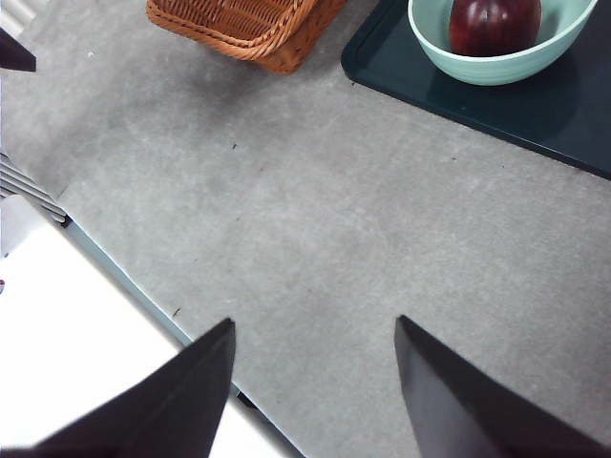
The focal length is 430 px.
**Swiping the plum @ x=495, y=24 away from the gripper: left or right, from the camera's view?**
right

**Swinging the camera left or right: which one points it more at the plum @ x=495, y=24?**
right

